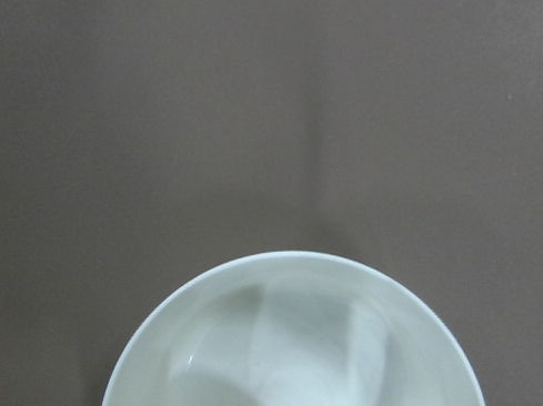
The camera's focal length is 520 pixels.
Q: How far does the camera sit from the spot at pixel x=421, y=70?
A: ~21.0 centimeters.
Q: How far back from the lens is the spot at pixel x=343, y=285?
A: ~19.0 centimeters.
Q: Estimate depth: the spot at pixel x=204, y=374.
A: ~20.0 centimeters.
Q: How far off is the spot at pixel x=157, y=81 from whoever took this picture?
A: ~21.2 centimeters.
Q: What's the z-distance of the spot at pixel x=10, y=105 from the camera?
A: ~21.3 centimeters.
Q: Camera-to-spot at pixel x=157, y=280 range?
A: ~20.6 centimeters.
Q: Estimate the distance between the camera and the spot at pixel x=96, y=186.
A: ~21.0 centimeters.
